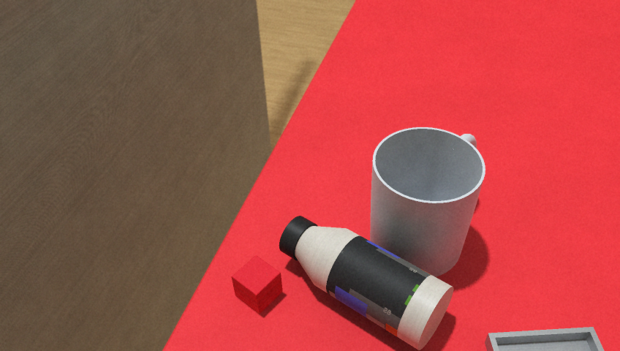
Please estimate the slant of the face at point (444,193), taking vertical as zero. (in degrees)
2

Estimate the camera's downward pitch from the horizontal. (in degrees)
44

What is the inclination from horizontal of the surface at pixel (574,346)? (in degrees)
0

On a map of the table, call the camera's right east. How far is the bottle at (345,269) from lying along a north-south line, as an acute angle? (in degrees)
51

